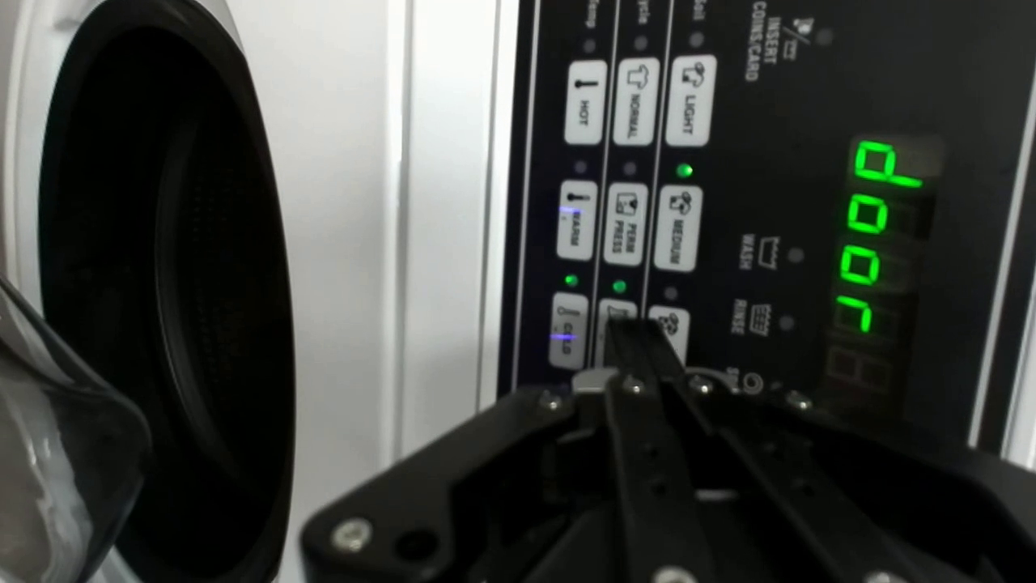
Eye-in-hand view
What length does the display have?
65mm
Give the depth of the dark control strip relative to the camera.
166mm
